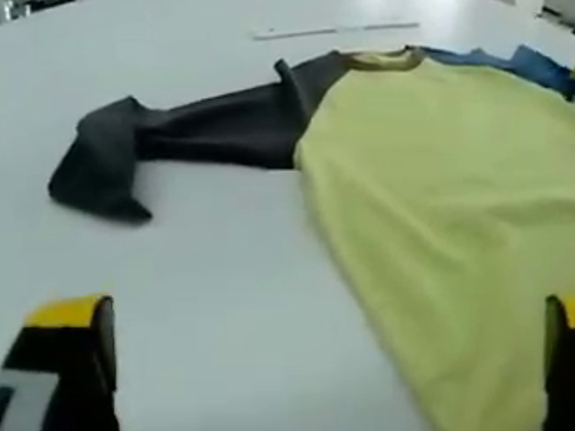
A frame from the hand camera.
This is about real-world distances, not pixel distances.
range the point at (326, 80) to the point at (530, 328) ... 32 cm.
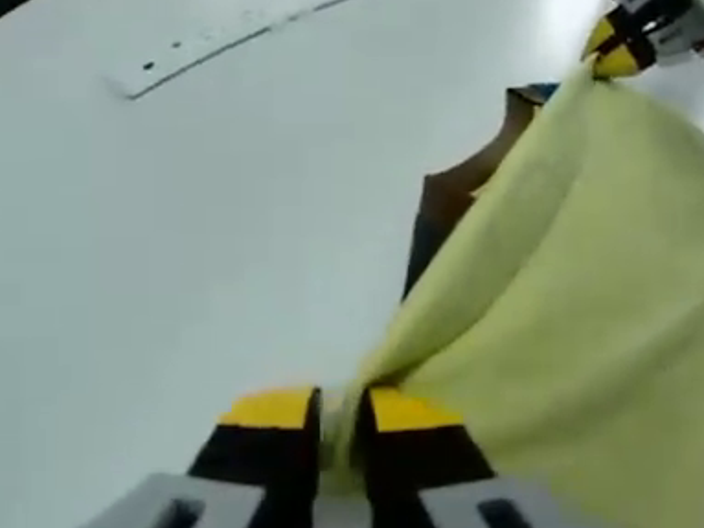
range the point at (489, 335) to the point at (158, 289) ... 13 cm.
